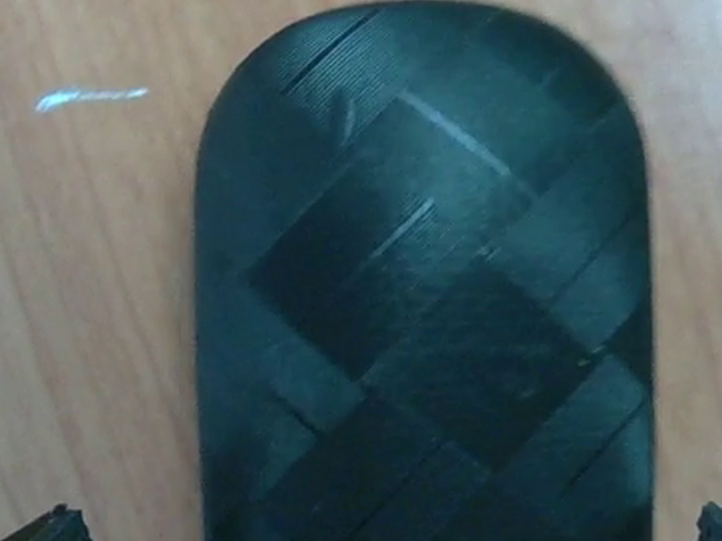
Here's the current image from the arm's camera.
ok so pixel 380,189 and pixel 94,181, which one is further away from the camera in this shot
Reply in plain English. Pixel 94,181 is further away.
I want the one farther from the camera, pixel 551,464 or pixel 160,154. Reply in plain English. It would be pixel 160,154.
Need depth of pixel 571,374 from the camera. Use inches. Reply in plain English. That's 3.8 inches.
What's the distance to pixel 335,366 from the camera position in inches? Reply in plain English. Close to 3.9 inches.
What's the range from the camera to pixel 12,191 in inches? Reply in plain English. Close to 5.3 inches.
